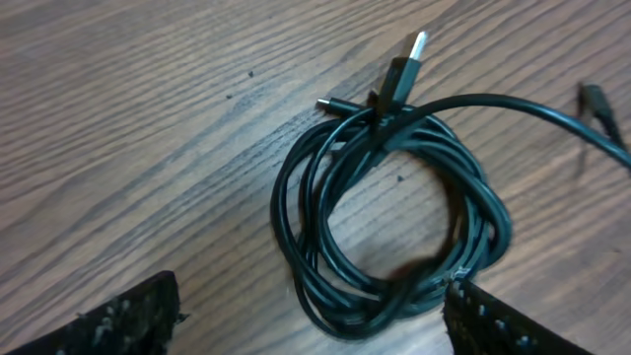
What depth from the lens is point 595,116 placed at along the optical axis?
20.0cm

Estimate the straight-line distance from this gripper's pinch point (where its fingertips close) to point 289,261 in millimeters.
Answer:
66

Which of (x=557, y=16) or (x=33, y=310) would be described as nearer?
(x=33, y=310)

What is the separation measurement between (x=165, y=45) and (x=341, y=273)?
157 mm

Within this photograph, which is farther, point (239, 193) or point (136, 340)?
point (239, 193)

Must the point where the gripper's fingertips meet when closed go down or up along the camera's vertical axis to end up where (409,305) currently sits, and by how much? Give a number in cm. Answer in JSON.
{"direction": "down", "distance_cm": 2.9}

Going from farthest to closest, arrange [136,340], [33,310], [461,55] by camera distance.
[461,55]
[33,310]
[136,340]

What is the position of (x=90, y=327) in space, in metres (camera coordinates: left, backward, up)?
(0.044, -0.061, -0.029)

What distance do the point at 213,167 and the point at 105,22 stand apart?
0.330 feet

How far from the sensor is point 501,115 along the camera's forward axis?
0.649ft

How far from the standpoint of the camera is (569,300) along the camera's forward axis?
0.190m

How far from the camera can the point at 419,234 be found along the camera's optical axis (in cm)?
18.3

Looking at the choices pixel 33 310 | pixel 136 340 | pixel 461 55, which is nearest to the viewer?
pixel 136 340

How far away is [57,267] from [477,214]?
21.9 cm

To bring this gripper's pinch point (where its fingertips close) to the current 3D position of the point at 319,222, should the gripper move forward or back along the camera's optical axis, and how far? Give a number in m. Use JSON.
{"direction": "forward", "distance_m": 0.065}

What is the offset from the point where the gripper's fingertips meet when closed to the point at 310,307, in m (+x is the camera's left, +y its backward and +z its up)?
(0.002, -0.073, -0.034)

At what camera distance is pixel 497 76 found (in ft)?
0.657

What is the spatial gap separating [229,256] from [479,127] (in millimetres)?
165

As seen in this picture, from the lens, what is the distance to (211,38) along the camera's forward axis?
18.1 centimetres

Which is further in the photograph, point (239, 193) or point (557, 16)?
point (557, 16)

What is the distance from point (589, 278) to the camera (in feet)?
0.633

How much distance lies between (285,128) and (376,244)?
0.082 metres

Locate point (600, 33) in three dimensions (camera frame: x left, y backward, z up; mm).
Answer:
(-191, -213, 97)

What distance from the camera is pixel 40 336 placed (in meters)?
0.155

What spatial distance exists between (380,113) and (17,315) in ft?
0.664

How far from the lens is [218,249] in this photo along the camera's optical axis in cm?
17.0

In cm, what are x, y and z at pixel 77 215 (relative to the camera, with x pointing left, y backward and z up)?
(12.3, -16.3, -1.9)
